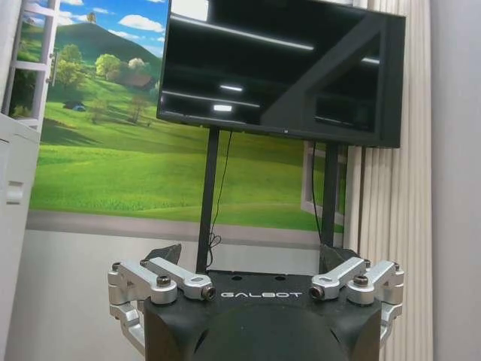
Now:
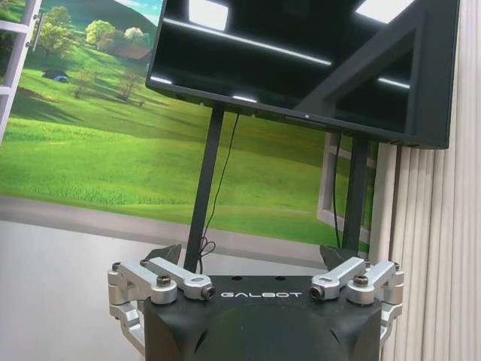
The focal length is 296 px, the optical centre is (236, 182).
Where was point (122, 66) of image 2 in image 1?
[129, 93]
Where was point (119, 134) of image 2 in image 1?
[133, 152]
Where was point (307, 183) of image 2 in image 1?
[291, 180]
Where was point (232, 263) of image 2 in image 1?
[235, 250]
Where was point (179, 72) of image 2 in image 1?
[182, 104]
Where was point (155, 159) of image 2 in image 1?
[164, 170]
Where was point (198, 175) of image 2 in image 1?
[202, 182]
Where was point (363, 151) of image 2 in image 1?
[334, 152]
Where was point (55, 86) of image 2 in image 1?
[75, 115]
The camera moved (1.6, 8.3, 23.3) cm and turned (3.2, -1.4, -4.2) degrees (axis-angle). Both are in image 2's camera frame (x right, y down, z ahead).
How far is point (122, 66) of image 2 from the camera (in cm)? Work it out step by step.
Same point in image 1: (129, 93)
Lens distortion: small
With the camera's turn undone = (129, 93) rotated by (-3.2, 1.4, 4.2) degrees = (145, 104)
Parallax in y = 104 - 66 = 38 px
Pixels from centre = 104 - 182 = -78 px
Depth = (focal length × move down - pixels from centre × move ahead) / parallax = (296 × 8.3 - (-78) × 23.3) / 38 = (2456.8 - (-1817.4)) / 38 = 4274.2 / 38 = 112.5 cm
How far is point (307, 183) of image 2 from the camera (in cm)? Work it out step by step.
Same point in image 1: (291, 180)
Lens distortion: small
With the camera's turn undone = (291, 180) rotated by (-3.2, 1.4, 4.2) degrees = (298, 201)
Parallax in y = 201 - 183 = 18 px
Pixels from centre = 201 - 182 = 19 px
Depth = (focal length × move down - pixels from centre × move ahead) / parallax = (296 × 8.3 - 19 × 23.3) / 18 = (2456.8 - 442.7) / 18 = 2014.1 / 18 = 111.9 cm
